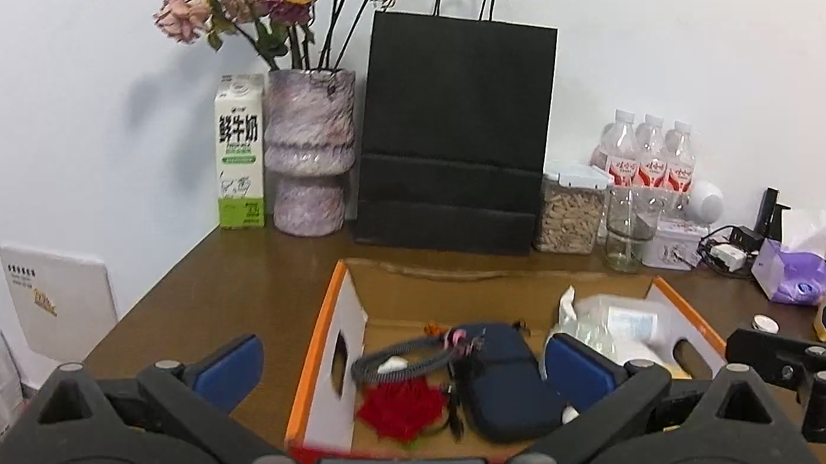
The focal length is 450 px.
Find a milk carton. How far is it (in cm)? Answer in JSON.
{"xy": [237, 108], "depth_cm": 60.1}
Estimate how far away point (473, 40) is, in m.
0.55
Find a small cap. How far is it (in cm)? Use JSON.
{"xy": [759, 319], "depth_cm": 44.8}
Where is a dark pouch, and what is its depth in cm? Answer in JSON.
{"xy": [508, 402], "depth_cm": 30.5}
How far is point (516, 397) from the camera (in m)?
0.31
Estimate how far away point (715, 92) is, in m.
0.65
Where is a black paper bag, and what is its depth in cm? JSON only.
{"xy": [456, 92], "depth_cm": 57.6}
